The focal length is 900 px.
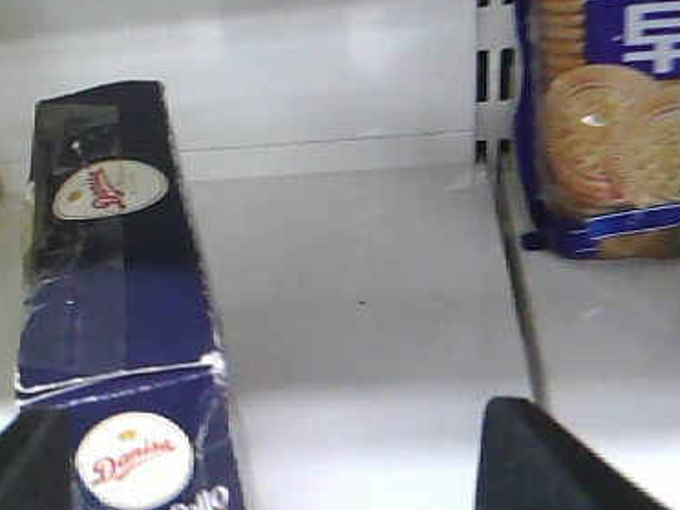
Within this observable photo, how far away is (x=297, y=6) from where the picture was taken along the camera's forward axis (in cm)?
43.0

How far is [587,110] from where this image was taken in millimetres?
358

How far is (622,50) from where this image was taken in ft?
1.13

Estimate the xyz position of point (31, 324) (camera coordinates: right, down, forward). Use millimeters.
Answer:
(-65, 15, 189)

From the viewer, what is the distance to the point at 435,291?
0.39 meters

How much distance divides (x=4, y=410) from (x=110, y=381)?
19.9 cm

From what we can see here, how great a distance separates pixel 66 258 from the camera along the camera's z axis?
0.21 metres

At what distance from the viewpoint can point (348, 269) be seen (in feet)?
1.34

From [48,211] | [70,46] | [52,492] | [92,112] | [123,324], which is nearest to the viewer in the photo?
[52,492]

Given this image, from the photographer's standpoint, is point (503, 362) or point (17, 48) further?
point (17, 48)

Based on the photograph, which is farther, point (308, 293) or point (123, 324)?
point (308, 293)

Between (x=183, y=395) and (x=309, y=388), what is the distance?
170mm

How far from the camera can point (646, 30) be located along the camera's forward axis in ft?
1.12

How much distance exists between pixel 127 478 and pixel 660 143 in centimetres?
25.2

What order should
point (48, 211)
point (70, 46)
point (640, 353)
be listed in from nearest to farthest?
point (48, 211), point (640, 353), point (70, 46)

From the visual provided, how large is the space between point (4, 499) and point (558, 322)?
0.29m

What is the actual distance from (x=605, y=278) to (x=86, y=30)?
268mm

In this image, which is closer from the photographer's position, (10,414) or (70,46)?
(10,414)

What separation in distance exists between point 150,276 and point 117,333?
19mm

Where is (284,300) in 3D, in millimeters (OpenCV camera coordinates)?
(-24, 20, 393)

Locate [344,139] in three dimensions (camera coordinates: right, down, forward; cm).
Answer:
(0.2, -6.0, 47.2)

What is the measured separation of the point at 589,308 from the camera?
36.5cm

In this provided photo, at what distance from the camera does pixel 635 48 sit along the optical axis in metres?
0.34
